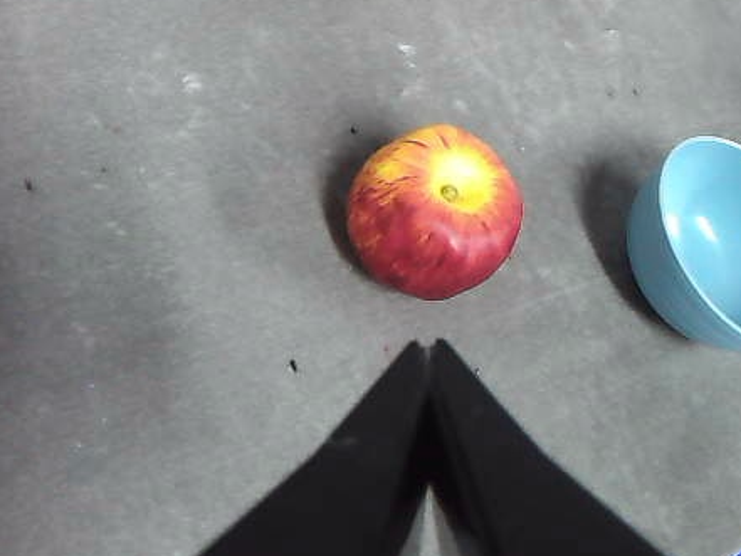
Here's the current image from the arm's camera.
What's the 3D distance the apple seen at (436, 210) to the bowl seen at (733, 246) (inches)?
roughly 9.4 in
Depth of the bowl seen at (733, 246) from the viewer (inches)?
roughly 18.2 in
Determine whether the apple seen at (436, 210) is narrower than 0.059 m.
no
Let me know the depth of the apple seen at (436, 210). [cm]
roughly 30.8 cm
